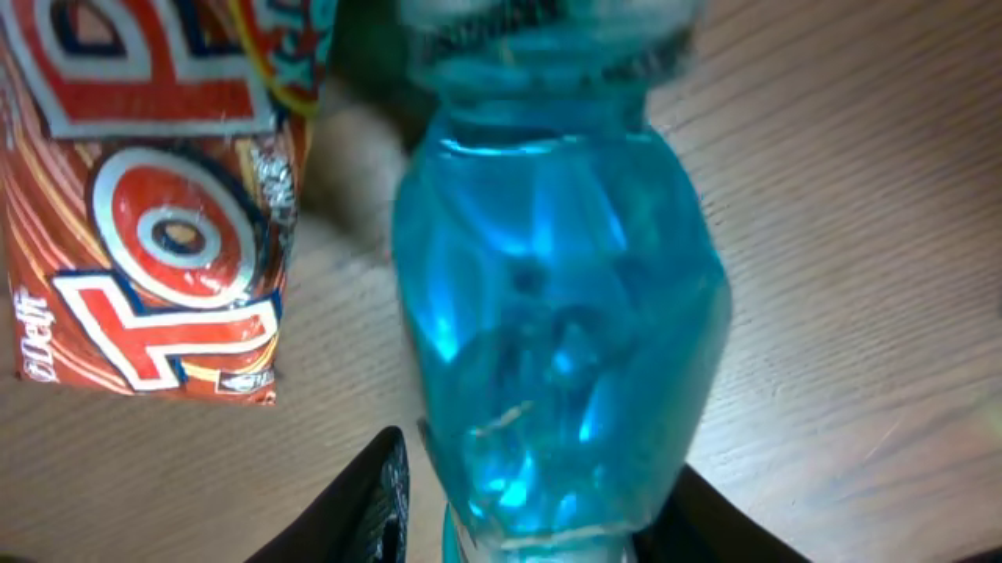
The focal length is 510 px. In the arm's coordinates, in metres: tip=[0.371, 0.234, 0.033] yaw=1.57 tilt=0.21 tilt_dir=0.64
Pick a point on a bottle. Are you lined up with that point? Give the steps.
Bottle: at (544, 221)
Spot straight below the gripper: (475, 322)
Error right in the picture ~ 0.011 m
Error up in the picture ~ 0.041 m
Picture right, in the arm's axes = (cos(yaw), sin(yaw)) = (cos(1.57), sin(1.57)) = (0.001, 1.000)
Picture up, in the arm's axes = (-sin(yaw), cos(yaw)) = (-1.000, 0.001)
Move = error right * picture right + error up * picture up = 0.011 * (0.001, 1.000) + 0.041 * (-1.000, 0.001) = (-0.041, 0.011) m
Goal = tip + move = (0.371, 0.234) + (-0.041, 0.011) = (0.330, 0.245) m
Distance to move = sqrt((-0.041)**2 + 0.011**2) = 0.042 m
Lined up (within 0.02 m)? 0.042 >= 0.02, so no
